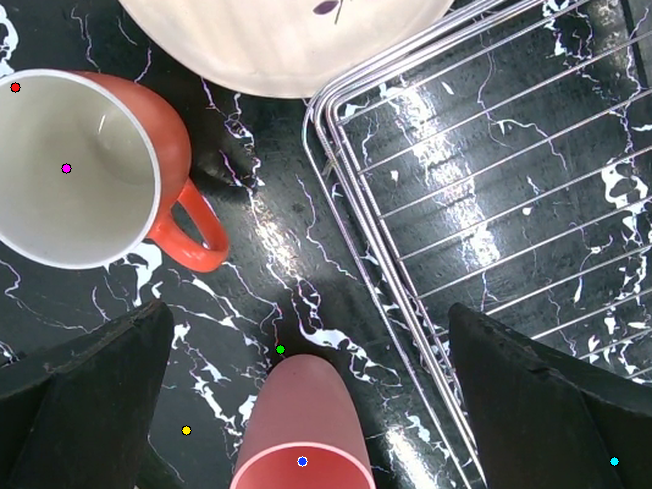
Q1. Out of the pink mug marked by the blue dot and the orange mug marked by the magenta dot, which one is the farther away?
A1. The pink mug.

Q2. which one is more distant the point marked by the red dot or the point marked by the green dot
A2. The point marked by the green dot.

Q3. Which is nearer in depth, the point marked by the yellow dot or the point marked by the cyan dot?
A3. The point marked by the cyan dot.

